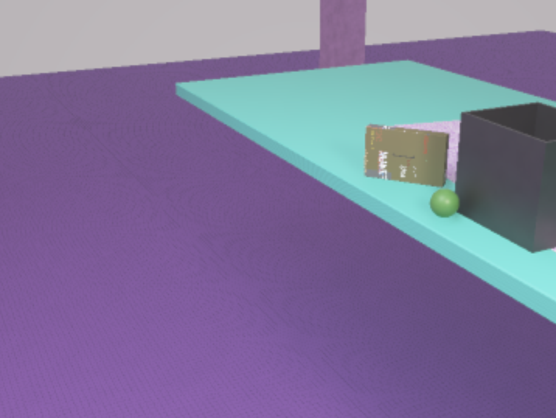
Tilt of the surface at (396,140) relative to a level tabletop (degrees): 90
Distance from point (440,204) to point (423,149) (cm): 15.0
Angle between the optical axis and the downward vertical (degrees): 68
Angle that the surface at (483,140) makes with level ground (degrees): 90
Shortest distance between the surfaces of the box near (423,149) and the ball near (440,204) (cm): 9.8
